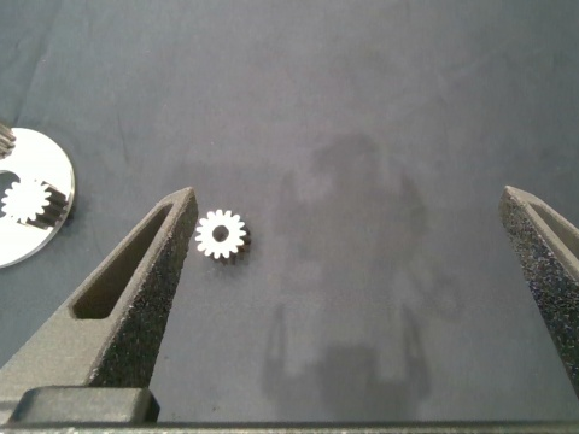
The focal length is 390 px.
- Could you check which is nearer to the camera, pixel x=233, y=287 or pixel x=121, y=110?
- pixel x=233, y=287
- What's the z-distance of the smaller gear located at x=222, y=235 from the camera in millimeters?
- 347 millimeters
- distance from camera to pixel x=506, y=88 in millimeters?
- 377 millimeters
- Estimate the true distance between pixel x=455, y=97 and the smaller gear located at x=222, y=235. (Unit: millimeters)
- 263 millimeters
